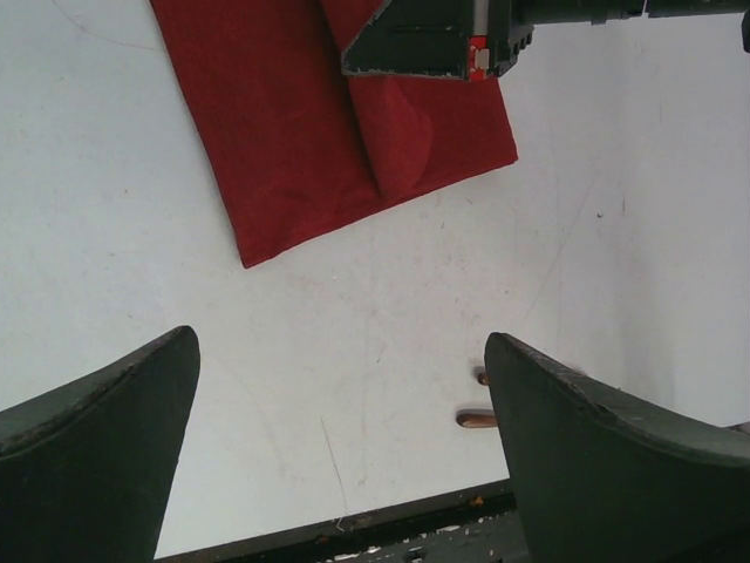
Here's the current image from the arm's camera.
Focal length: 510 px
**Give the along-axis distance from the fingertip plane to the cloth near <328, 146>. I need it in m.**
0.217

